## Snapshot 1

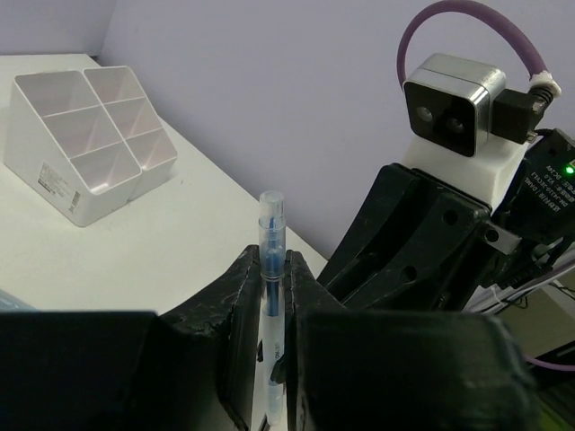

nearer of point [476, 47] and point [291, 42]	Point [476, 47]
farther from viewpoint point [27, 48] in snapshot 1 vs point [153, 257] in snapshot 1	Point [27, 48] in snapshot 1
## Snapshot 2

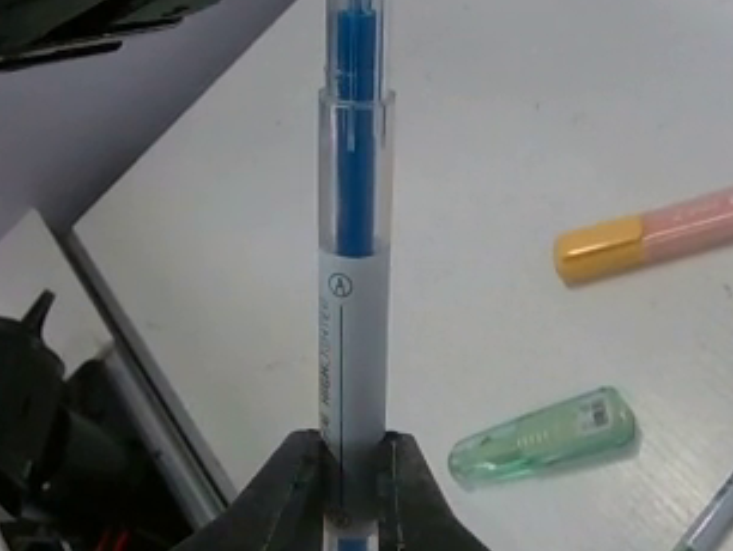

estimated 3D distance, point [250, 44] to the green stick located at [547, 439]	18.7 in
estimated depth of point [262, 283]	22.4 in
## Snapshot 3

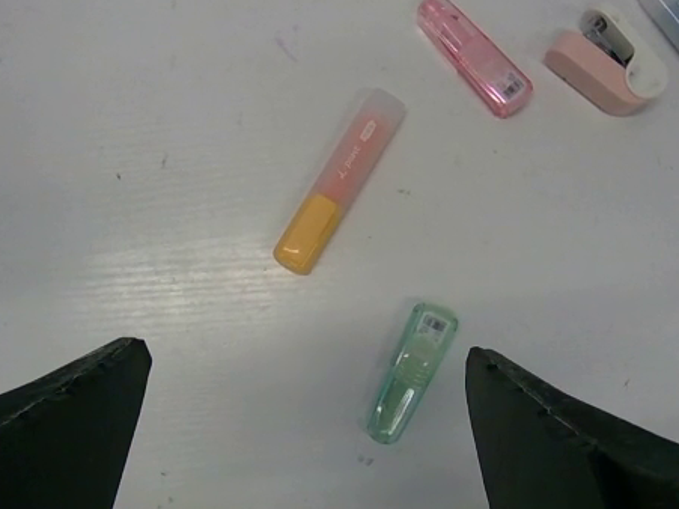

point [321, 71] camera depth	14.2 in
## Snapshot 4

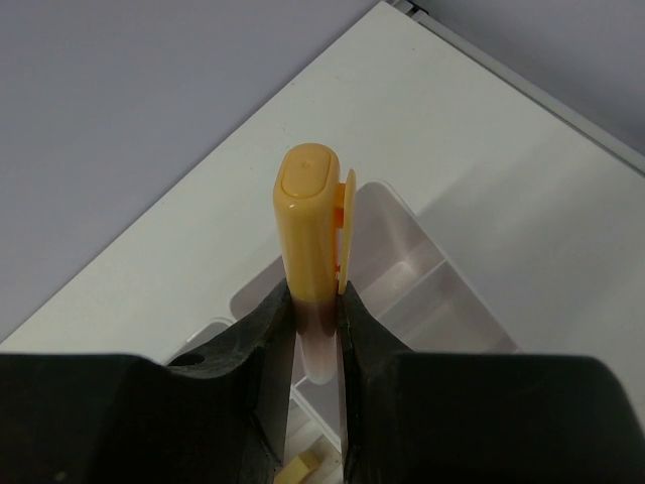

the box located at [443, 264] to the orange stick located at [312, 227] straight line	4.3 in
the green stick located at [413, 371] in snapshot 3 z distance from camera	13.2 in
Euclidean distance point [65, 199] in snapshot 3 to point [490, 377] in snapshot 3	11.7 in
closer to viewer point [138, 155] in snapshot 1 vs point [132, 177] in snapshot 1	Point [132, 177] in snapshot 1
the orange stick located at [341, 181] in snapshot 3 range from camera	13.5 in
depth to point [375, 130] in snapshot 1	26.5 in
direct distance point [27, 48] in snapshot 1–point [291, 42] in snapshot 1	19.0 in
